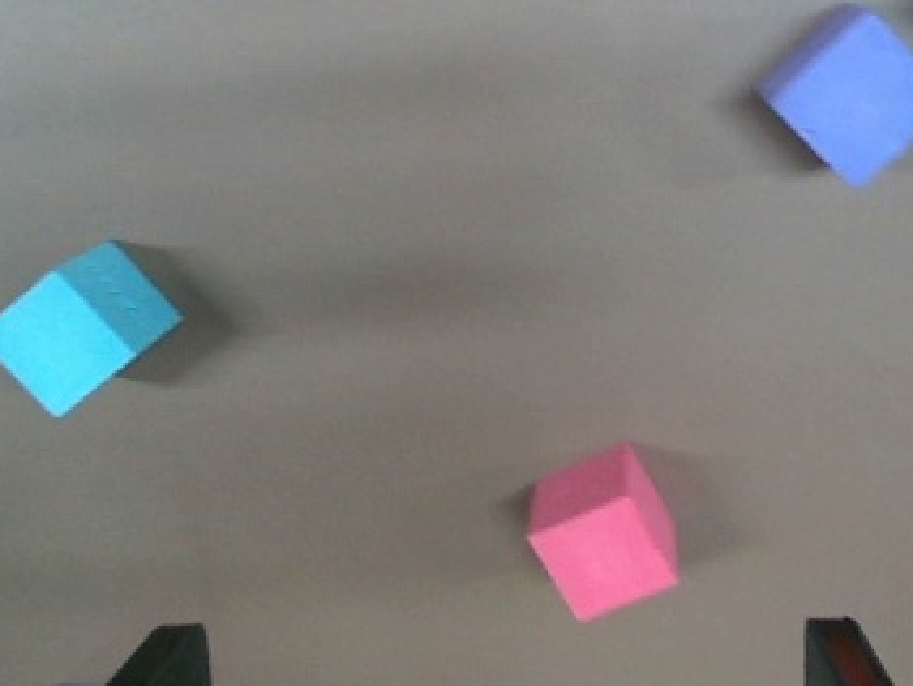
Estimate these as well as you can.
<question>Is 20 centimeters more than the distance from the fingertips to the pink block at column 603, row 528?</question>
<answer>no</answer>
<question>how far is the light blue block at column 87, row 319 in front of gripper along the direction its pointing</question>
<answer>13.6 inches</answer>
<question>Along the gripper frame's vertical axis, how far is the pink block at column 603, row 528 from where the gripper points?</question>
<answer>down 4.6 inches</answer>
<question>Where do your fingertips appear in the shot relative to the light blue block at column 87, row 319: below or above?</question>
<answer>below</answer>
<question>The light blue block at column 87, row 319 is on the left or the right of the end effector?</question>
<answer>left</answer>
